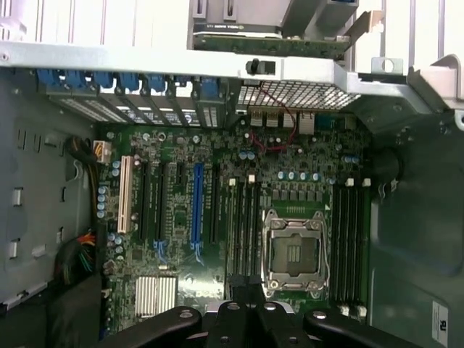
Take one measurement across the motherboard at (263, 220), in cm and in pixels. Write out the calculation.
True span ≈ 31.3 cm
Opposite edges: (103, 229), (368, 215)
Span in the image = √((368 - 103)² + (229 - 215)²) = 265 px
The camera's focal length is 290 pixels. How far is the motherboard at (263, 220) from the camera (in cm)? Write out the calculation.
Distance from the camera = focal length × true span / span in the image = 290 × 31.3 / 265 = 34.3 cm
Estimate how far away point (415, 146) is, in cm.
26.8
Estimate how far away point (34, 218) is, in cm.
23.2
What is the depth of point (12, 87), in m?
0.20
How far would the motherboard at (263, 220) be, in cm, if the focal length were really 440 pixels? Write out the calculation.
Distance from the camera = focal length × true span / span in the image = 440 × 31.3 / 265 = 52.0 cm
